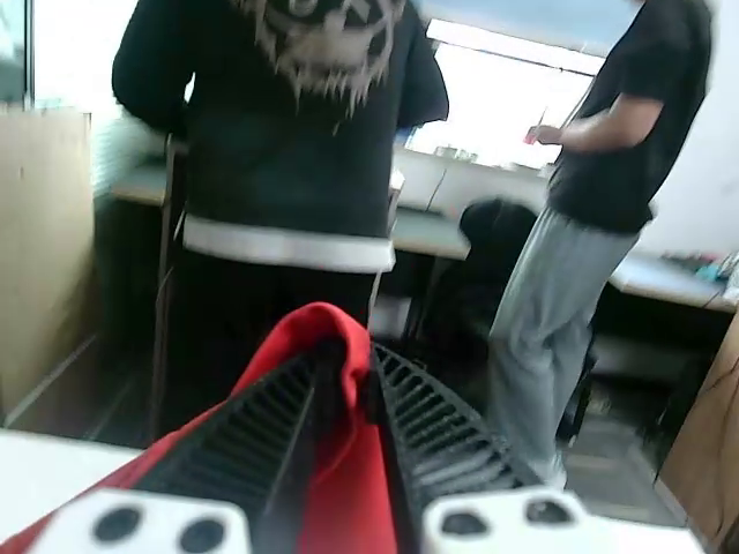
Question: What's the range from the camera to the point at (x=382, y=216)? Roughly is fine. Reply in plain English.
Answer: About 1.0 m from the camera.

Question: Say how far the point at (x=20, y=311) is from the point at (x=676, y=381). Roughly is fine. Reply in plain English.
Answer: The distance is about 2.3 m.

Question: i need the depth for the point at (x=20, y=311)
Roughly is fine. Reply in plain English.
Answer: 1.5 m or so.

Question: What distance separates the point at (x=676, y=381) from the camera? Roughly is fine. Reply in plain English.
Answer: About 2.1 m.

